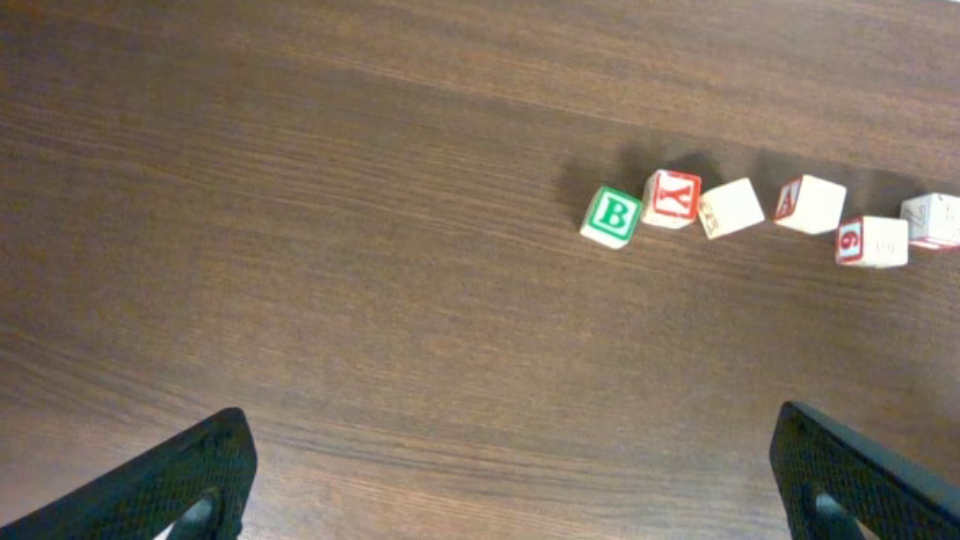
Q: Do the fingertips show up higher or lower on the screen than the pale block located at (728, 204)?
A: Lower.
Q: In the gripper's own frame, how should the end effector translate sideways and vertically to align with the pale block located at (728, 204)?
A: Right 14.1 centimetres, down 5.7 centimetres.
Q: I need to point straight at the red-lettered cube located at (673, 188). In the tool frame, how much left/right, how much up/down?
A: Right 10.4 centimetres, down 4.7 centimetres.
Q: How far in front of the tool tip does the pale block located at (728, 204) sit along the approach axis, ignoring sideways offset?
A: About 25.9 centimetres.
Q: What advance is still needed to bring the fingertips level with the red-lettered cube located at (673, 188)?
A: About 26.3 centimetres.
